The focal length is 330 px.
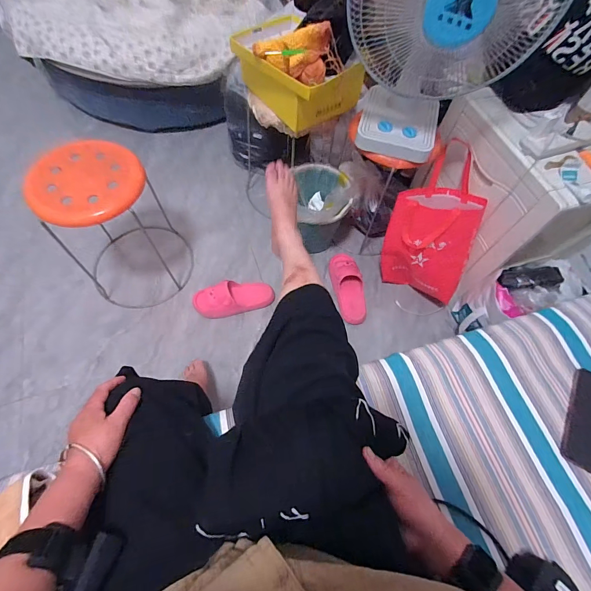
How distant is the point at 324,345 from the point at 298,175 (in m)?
0.791

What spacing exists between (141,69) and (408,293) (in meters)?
1.408

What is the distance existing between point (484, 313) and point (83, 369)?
127.0 cm

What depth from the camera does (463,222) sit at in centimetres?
97.0

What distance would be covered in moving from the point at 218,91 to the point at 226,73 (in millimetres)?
147

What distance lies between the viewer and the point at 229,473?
0.368 metres

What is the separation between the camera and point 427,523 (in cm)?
34.9

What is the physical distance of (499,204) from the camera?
3.285ft

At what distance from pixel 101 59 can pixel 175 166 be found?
473 millimetres

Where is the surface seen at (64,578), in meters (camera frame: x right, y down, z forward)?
(-0.224, 0.275, 0.319)

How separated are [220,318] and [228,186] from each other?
64.1 centimetres

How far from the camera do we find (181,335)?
43.23 inches

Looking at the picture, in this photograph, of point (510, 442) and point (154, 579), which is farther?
point (510, 442)

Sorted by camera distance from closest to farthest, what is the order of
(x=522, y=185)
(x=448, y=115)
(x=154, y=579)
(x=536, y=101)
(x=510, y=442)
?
(x=154, y=579)
(x=510, y=442)
(x=522, y=185)
(x=536, y=101)
(x=448, y=115)

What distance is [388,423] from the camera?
40.8 cm

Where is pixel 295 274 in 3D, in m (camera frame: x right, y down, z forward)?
(0.001, -0.041, 0.661)

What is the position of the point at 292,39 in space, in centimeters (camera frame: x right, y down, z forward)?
(-0.8, -65.7, 84.5)

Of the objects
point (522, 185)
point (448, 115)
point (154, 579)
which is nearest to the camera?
point (154, 579)

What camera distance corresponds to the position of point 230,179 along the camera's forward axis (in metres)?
1.457

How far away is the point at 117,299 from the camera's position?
3.728 feet

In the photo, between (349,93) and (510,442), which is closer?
(510,442)

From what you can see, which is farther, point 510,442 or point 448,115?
point 448,115

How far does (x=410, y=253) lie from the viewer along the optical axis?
104.8 centimetres
